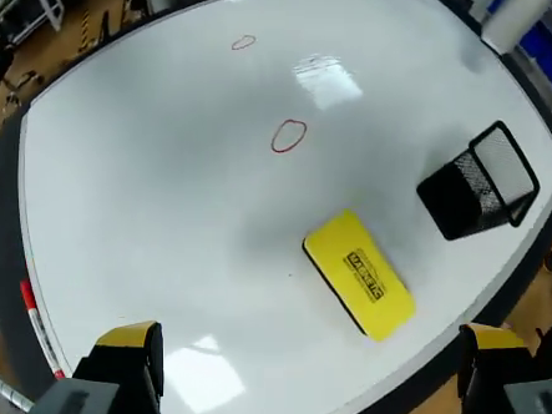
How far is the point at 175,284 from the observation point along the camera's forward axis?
22.0cm

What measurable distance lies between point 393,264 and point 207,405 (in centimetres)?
22.5

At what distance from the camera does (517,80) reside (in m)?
0.33

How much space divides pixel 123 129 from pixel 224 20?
21.7 centimetres

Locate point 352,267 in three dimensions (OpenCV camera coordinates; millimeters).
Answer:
(61, 49, 203)

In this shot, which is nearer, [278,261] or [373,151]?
[278,261]

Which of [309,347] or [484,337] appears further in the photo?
[309,347]

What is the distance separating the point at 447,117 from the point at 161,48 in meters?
0.41

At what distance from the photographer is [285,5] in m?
0.33

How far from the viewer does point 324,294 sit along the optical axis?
220 mm

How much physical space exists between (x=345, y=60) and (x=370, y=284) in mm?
277

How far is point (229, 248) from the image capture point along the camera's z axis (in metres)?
0.23

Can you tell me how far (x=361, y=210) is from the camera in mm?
243

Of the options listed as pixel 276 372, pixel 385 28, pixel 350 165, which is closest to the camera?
pixel 276 372

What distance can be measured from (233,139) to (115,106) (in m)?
0.17

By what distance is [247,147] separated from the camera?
10.14 inches

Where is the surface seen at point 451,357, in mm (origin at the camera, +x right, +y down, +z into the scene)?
(182, 162, 200)

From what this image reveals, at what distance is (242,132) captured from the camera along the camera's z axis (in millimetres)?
262

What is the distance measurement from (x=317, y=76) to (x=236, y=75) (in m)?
0.10

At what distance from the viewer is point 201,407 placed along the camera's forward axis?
18.7 centimetres

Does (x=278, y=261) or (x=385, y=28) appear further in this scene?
(x=385, y=28)

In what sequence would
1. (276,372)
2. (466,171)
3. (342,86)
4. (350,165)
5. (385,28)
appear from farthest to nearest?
(385,28)
(342,86)
(350,165)
(276,372)
(466,171)

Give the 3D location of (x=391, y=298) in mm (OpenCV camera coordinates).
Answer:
(96, 77, 196)
